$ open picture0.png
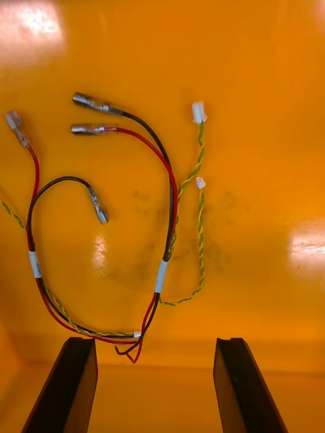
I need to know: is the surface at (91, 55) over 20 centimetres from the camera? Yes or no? No.
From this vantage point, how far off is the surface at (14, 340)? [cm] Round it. I'd estimate 23 centimetres.
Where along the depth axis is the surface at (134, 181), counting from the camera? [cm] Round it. That's 14 centimetres.
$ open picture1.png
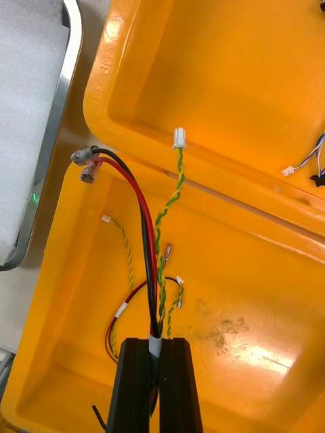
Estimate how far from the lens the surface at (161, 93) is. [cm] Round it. The camera is 22 centimetres from the surface at (161, 93).
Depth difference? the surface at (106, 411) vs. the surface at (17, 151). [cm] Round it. Depth difference is 6 centimetres.
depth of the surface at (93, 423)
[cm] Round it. Close to 29 centimetres.
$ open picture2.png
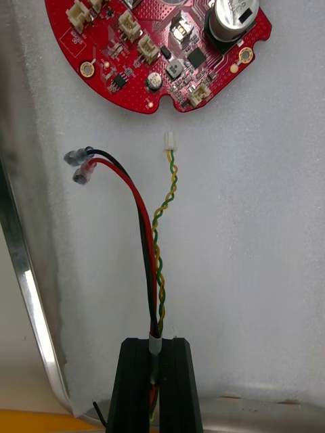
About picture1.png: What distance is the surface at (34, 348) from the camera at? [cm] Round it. Close to 24 centimetres.
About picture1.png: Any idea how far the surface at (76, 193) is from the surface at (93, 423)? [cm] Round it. I'd say 27 centimetres.
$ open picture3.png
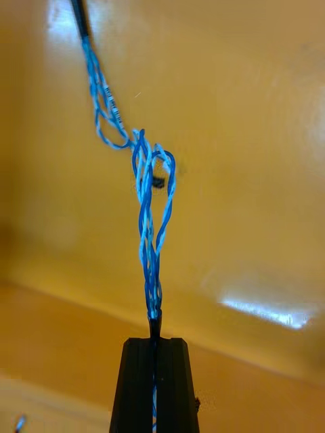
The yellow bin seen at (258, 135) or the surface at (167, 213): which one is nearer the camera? The yellow bin seen at (258, 135) is nearer the lens.
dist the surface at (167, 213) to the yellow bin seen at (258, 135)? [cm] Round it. Best guess: 7 centimetres.
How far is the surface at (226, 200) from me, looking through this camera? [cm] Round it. It's 16 centimetres away.
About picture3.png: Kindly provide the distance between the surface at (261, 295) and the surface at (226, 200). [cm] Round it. Roughly 8 centimetres in a straight line.
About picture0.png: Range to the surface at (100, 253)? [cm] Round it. Approximately 17 centimetres.
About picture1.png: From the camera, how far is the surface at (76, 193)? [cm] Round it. I'd estimate 19 centimetres.
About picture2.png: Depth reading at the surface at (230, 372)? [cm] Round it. It's 19 centimetres away.
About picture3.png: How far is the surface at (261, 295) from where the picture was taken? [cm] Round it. Depth: 19 centimetres.
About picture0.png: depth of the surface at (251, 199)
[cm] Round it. It's roughly 14 centimetres from the lens.
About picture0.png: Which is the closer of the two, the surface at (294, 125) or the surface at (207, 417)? It's the surface at (294, 125).
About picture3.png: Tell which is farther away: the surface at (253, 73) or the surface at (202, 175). The surface at (202, 175) is further away.
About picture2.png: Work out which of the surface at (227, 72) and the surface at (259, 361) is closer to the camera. the surface at (227, 72)
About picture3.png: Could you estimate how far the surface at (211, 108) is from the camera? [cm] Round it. 14 centimetres.
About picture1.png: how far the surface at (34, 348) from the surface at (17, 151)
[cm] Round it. Looks like 18 centimetres.
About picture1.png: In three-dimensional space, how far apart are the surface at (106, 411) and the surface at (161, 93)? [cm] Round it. Looks like 35 centimetres.
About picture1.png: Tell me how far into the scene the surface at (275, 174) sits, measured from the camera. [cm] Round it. Maybe 23 centimetres.
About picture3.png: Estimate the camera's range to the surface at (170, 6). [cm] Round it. Its depth is about 12 centimetres.
